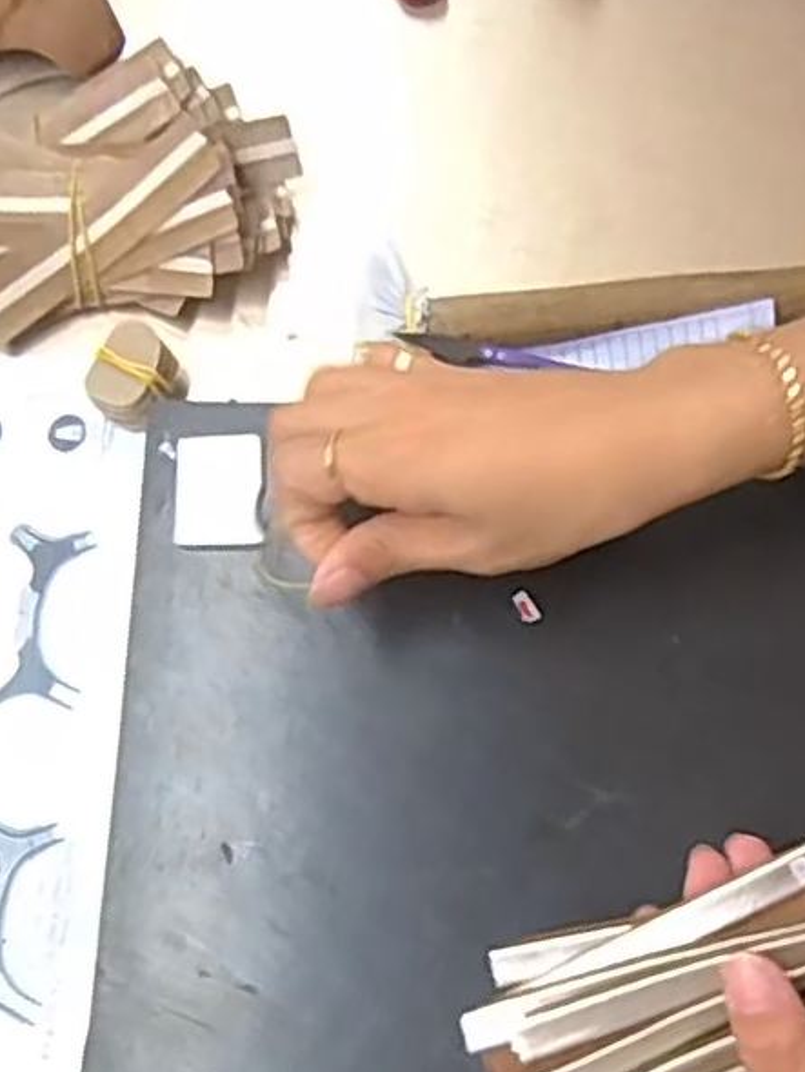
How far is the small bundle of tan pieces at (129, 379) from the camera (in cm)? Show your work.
Endpoints: (123, 320), (180, 398)
Physical span ≈ 3.7 cm
Apparent span = √((180 − 123)² + (398 − 320)²) = 97 px
Focal length ≈ 1080 px
Distance = focal length × physical span / apparent span = 1080 × 3.7 / 97 = 41.2 cm
